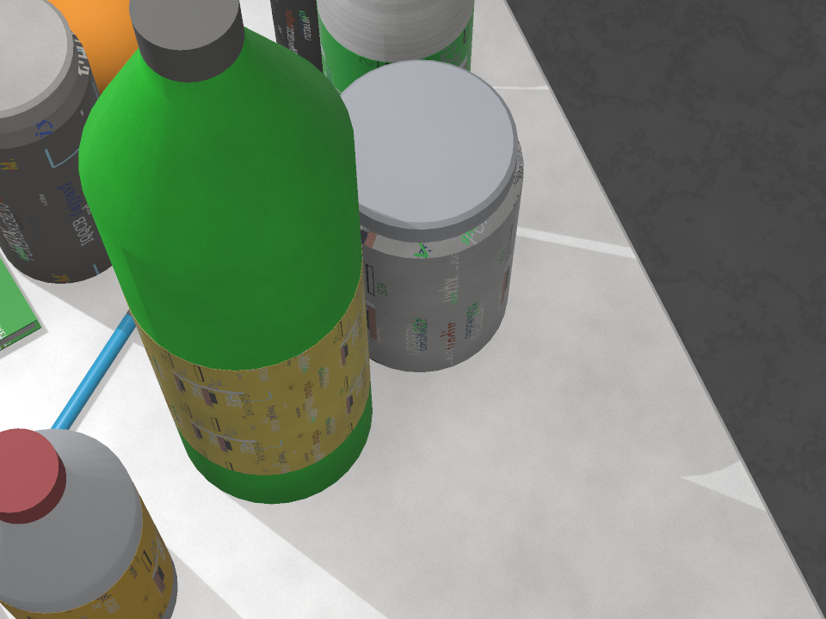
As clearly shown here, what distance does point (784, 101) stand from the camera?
1.855 m

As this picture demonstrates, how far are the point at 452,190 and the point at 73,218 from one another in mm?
183

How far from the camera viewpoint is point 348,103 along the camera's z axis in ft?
2.009

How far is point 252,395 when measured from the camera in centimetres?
57.4

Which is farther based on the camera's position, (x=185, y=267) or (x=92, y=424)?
(x=92, y=424)

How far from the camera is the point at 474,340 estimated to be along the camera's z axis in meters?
0.699

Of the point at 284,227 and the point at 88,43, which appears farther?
the point at 88,43

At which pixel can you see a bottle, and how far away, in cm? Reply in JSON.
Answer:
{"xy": [237, 246], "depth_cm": 47.6}

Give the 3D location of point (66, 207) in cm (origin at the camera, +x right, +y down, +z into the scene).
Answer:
(-14.8, -4.4, 67.1)

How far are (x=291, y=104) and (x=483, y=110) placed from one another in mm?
158

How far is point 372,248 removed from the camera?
0.608 meters

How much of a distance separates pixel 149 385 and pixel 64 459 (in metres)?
0.163

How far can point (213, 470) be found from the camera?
2.201ft

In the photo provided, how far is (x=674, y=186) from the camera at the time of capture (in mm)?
1806

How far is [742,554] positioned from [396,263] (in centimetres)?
20.7

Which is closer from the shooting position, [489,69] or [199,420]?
[199,420]

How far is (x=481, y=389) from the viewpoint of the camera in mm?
715

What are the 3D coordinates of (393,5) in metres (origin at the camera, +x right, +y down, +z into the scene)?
(-0.008, -0.120, 0.619)
